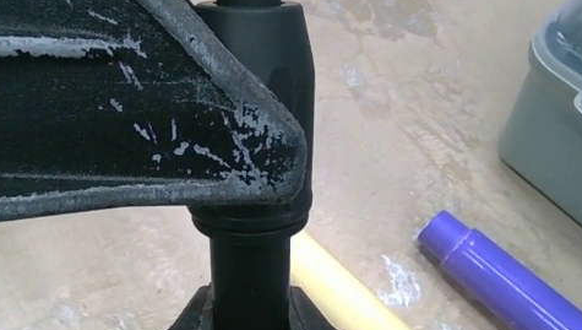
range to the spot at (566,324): 286 mm
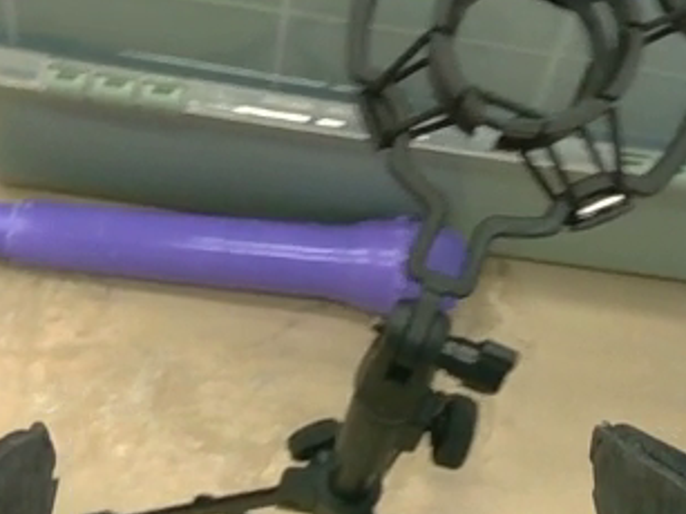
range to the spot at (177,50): 397 mm
